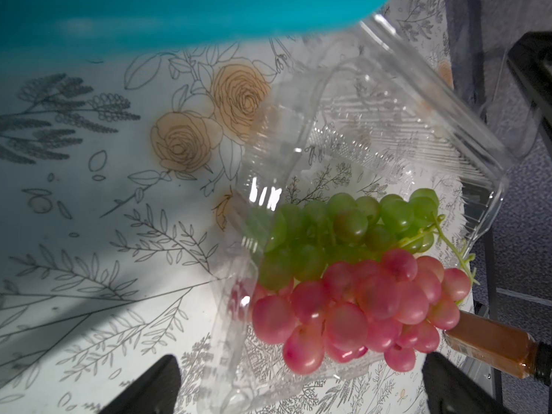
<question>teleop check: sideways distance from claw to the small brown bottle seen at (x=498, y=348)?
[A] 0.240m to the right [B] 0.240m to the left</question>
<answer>[A] 0.240m to the right</answer>
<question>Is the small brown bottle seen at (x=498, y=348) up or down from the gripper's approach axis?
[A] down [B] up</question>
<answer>[A] down</answer>
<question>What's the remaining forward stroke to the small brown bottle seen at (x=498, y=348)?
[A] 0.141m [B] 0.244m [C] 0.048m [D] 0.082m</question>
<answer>[A] 0.141m</answer>
